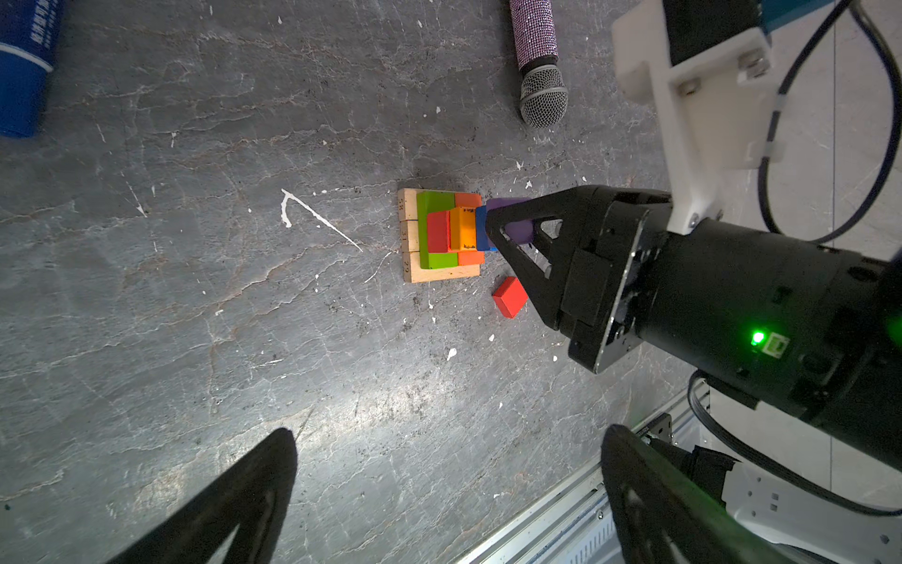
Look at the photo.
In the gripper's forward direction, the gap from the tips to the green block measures 0.194 m.
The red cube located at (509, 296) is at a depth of 0.331 m.
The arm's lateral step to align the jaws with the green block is 0.014 m left.
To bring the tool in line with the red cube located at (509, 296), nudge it right.
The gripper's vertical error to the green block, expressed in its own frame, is 0.017 m up.
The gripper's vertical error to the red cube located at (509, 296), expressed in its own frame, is 0.087 m down.
